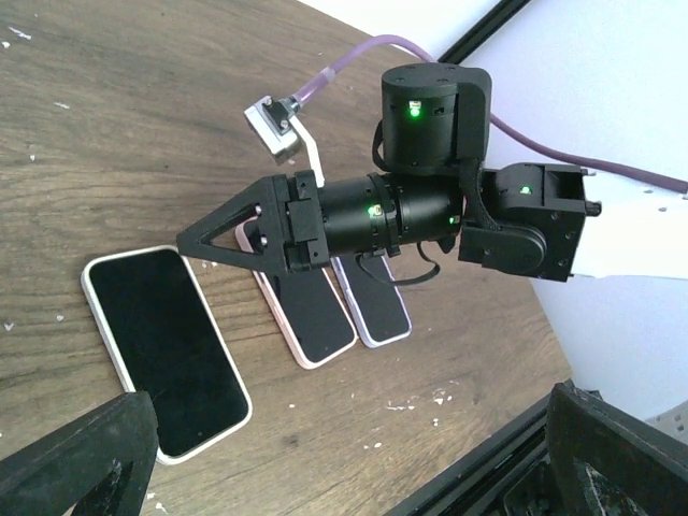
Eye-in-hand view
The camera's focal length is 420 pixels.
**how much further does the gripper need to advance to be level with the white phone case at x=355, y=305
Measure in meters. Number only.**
0.309

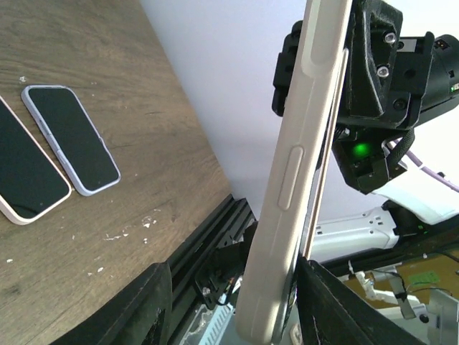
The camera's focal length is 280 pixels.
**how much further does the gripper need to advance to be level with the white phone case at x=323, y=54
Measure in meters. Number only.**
0.018

